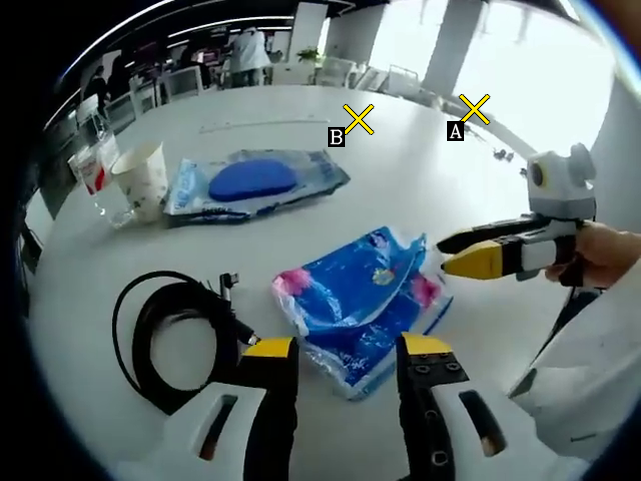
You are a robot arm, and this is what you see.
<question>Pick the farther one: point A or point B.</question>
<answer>Point A is more distant.</answer>
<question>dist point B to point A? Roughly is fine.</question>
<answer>About 218 cm apart.</answer>
